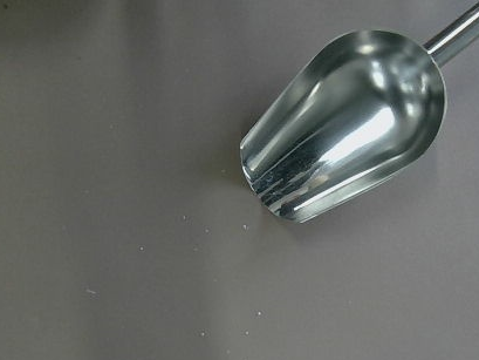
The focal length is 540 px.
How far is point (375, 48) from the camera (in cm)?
35.4
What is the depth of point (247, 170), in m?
0.377
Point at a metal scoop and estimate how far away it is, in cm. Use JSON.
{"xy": [358, 114], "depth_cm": 36.3}
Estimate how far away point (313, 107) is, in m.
0.363
